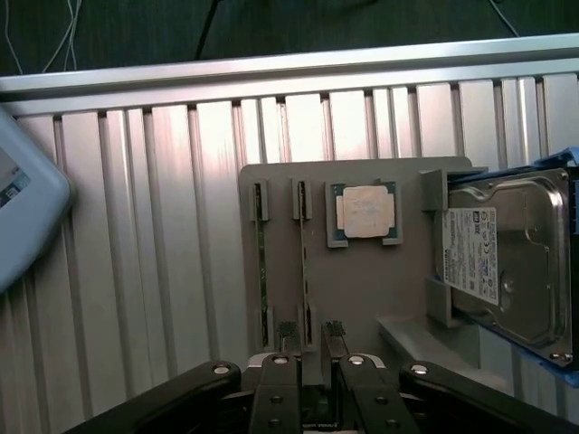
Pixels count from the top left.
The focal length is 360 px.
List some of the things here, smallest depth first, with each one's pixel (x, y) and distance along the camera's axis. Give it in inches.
silver hard drive: [503, 248]; 8.4 in
light blue plastic device: [34, 195]; 11.1 in
gray plastic holder: [434, 183]; 11.4 in
gray plastic holder: [310, 284]; 12.4 in

